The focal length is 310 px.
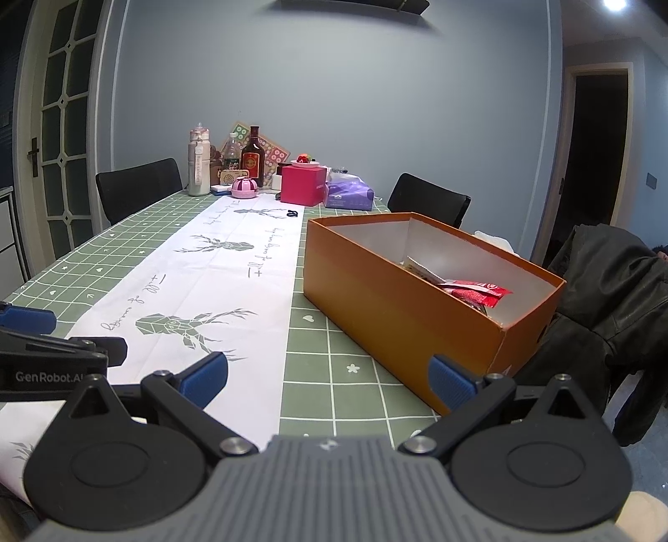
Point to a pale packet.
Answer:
[422, 269]

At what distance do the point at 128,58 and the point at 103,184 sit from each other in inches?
30.81

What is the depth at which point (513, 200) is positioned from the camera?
50.50 inches

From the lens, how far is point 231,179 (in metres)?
1.132

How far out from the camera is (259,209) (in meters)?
0.876

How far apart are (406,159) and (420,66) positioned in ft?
1.386

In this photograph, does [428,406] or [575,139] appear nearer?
[428,406]

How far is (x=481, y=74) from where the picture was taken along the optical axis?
3.349 feet

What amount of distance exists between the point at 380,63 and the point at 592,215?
243.0 cm

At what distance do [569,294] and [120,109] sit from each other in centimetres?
177.4

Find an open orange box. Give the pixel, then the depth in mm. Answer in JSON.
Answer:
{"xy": [401, 317], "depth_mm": 298}

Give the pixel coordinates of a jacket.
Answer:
(614, 300)

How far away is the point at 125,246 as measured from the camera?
1.854ft

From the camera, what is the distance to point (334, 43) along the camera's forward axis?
980 mm

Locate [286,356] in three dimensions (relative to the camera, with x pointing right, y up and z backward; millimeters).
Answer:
(-48, -82, -336)

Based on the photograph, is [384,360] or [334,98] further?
[334,98]

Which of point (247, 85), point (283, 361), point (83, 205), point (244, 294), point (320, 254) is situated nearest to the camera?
point (283, 361)

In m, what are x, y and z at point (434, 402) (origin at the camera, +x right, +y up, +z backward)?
(0.101, -0.117, -0.276)

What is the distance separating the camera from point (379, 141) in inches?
46.11

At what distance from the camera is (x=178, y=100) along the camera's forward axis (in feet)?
3.449

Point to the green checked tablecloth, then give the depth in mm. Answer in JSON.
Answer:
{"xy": [359, 392], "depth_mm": 296}
